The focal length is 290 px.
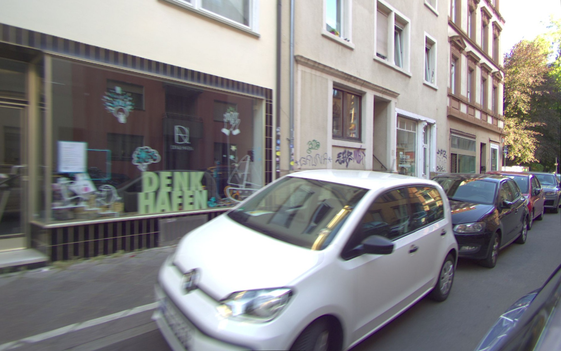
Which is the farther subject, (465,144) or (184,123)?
(465,144)

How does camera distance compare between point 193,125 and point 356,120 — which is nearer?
point 193,125

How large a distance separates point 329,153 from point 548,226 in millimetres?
6413

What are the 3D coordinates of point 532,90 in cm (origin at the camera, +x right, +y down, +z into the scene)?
(2647, -813, 3002)

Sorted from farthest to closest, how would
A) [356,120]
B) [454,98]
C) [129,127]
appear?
1. [454,98]
2. [356,120]
3. [129,127]

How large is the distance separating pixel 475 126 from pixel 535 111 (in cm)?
2924

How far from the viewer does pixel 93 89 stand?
4509mm

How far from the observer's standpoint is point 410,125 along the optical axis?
12252 mm

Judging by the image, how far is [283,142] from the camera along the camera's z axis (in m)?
6.93

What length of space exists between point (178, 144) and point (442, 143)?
12.1m

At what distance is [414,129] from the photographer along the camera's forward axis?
11.8 metres

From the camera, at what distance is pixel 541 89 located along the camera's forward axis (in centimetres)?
2980

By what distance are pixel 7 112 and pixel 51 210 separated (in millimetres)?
5018

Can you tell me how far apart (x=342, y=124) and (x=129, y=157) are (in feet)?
19.9

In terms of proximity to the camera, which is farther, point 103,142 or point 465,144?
point 465,144

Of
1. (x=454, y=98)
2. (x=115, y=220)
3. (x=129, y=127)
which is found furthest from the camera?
(x=454, y=98)

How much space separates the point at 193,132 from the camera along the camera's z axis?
240 inches

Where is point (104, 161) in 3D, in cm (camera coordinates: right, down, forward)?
(-264, -16, 446)

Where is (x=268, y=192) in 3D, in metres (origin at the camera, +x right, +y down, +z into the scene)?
(-0.09, 0.22, 3.20)

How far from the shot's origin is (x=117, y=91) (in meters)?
4.81

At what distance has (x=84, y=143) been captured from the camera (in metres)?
4.33

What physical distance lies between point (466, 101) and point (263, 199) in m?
16.0

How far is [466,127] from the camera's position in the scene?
50.0 ft
